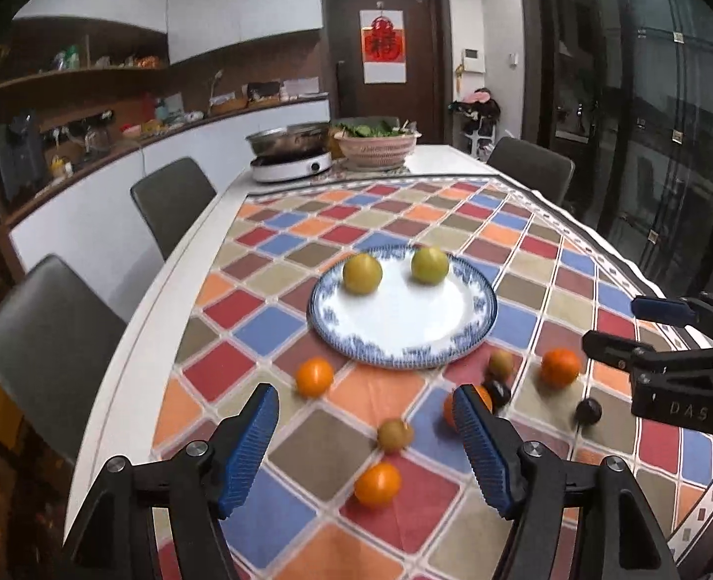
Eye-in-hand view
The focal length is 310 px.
Please compare the point at (175, 232) and the point at (333, 49) and say which is nearer to the camera. Answer: The point at (175, 232).
how far between the point at (130, 350) and the point at (275, 115) Answer: 72.0 in.
Checking: how far is the point at (130, 350) from my camera right now? Answer: 12.8 in.
Range to the point at (202, 72)? Answer: 62.1 in.
Say whether the point at (275, 115) is located less than 100 in from the camera that shot this. Answer: Yes.
